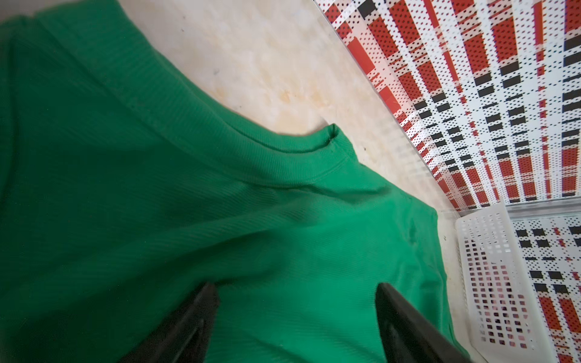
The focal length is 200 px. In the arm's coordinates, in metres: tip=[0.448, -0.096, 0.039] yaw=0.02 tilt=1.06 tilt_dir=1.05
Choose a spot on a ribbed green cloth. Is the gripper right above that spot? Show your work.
Ribbed green cloth: at (154, 194)
Where the gripper would land: (257, 292)
Offset right in the picture ~ -0.058 m
Offset up in the picture ~ 0.041 m
Picture right, in the arm's axes = (cos(yaw), sin(yaw)) = (cos(0.02), sin(0.02)) = (1.000, 0.020)
Picture up, in the arm's axes = (-sin(yaw), cos(yaw)) = (-0.020, 1.000)
Move = offset right * picture right + offset up * picture up = -0.058 * (1.000, 0.020) + 0.041 * (-0.020, 1.000) = (-0.059, 0.040) m
Target = tip + move = (0.448, -0.096) + (-0.059, 0.040) = (0.389, -0.056) m
Distance to move = sqrt((-0.059)**2 + 0.040**2) = 0.071 m
Lined up (within 0.02 m)? 0.071 >= 0.02, so no
